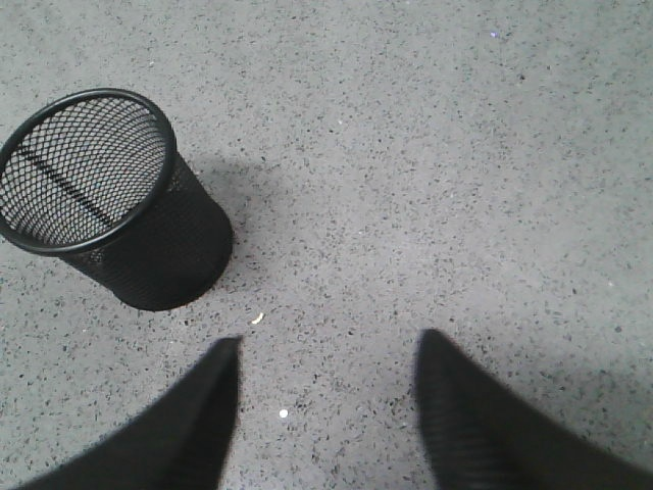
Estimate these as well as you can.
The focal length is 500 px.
### In three-dimensional space, how far apart are point (x=243, y=261) and point (x=174, y=405), in cm? Roughly is fine.
22

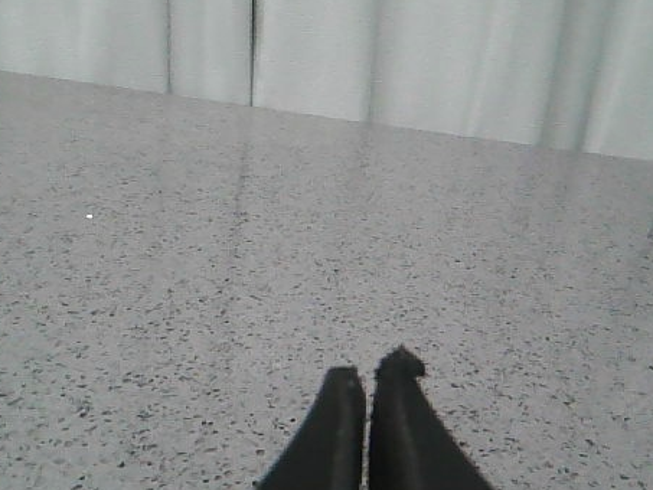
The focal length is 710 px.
### In three-dimensional space, how far apart are point (x=49, y=314) and point (x=270, y=35), in cm? Roughly is fine.
36

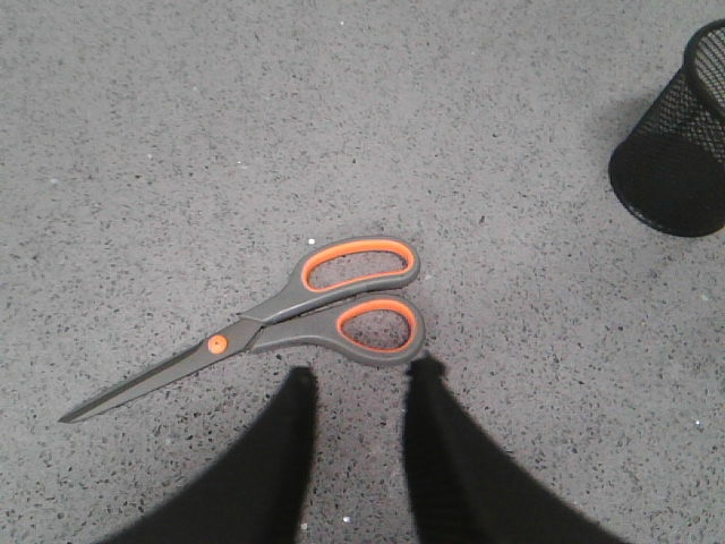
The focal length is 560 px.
### In three-dimensional space, how far apart are point (x=246, y=502) and point (x=462, y=359), in cm? Roughly is fine.
24

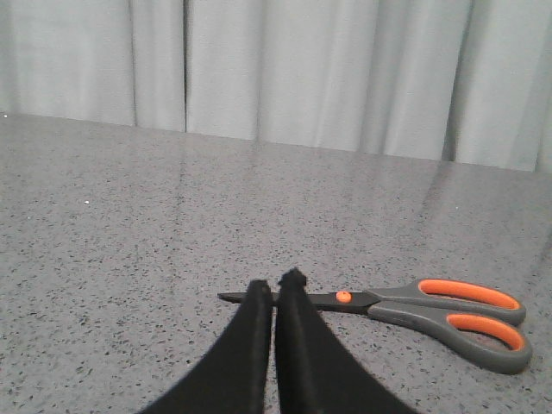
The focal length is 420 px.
### In three-dimensional space, how far apart are point (x=277, y=32) and point (x=13, y=233), in cm? Roughly is fine.
41

